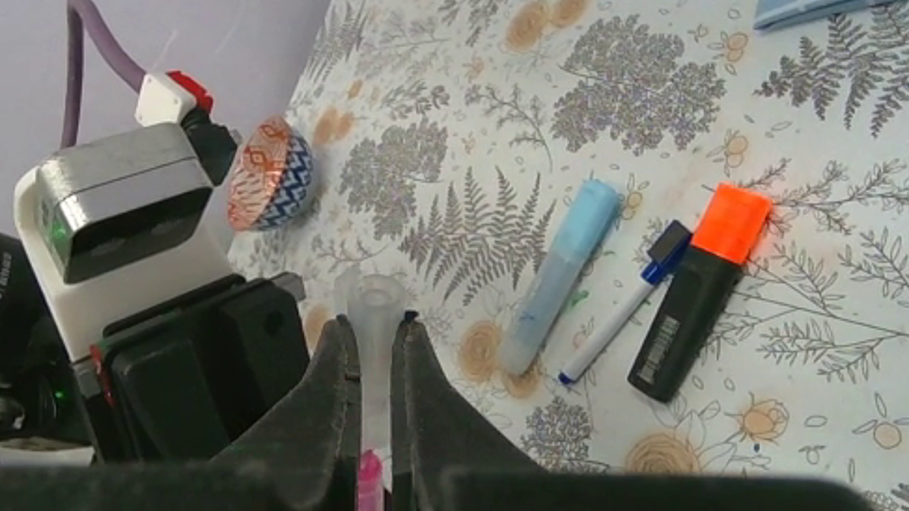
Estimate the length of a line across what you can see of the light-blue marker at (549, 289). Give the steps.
Real size ≈ 12.2 cm
Edge pixels: (505, 371), (607, 184)
Size in the image = √((607 - 505)² + (371 - 184)²) = 213 px
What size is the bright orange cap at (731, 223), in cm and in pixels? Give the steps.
Real size ≈ 3.3 cm
Edge pixels: (715, 255), (748, 190)
Size in the image = √((748 - 715)² + (255 - 190)²) = 73 px
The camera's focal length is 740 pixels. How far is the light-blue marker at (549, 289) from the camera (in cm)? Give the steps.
Depth = focal length · real size / size in the image = 740 · 12.2 / 213 = 42.4 cm
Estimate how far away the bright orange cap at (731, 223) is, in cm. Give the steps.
Depth = focal length · real size / size in the image = 740 · 3.3 / 73 = 33.5 cm
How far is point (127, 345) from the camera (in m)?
0.214
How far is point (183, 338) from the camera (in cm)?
21.5
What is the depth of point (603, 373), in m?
0.380
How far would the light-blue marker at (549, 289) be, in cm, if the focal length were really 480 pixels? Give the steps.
Depth = focal length · real size / size in the image = 480 · 12.2 / 213 = 27.5 cm
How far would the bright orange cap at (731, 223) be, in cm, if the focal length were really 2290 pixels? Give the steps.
Depth = focal length · real size / size in the image = 2290 · 3.3 / 73 = 103.5 cm
